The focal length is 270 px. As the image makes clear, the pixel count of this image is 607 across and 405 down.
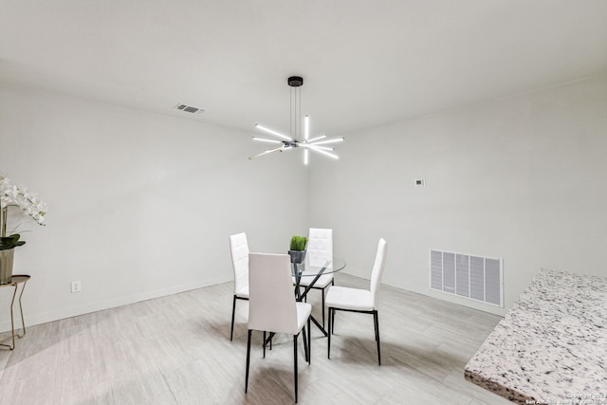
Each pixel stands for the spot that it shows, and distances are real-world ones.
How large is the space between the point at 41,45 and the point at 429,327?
4.27m

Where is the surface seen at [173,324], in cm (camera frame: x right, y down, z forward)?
(-142, 133, 290)

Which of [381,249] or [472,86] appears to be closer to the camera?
[381,249]

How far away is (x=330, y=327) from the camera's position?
94.3 inches

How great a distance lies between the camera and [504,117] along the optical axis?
10.2 ft

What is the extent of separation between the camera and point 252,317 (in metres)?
1.94

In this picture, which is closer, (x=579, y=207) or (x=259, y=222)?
(x=579, y=207)

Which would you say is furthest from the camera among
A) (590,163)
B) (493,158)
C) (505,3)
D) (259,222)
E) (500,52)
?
(259,222)

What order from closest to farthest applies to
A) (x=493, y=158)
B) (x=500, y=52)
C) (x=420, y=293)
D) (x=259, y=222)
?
(x=500, y=52)
(x=493, y=158)
(x=420, y=293)
(x=259, y=222)

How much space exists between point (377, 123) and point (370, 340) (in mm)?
3091

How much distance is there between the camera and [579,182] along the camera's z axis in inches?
105

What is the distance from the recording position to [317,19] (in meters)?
1.75

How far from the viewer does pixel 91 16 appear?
1724mm

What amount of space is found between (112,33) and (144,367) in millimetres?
2559

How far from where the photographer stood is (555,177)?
2.80 m

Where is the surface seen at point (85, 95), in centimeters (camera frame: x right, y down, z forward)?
(-247, -122, 303)

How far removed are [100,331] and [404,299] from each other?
3582mm

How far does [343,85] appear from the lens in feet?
9.11

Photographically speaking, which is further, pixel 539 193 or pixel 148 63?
pixel 539 193

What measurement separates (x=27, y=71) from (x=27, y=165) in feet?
3.19

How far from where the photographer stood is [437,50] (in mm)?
2121

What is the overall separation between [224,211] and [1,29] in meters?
2.95

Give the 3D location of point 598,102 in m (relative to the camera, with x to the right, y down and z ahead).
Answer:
(2.85, -0.96, 2.57)
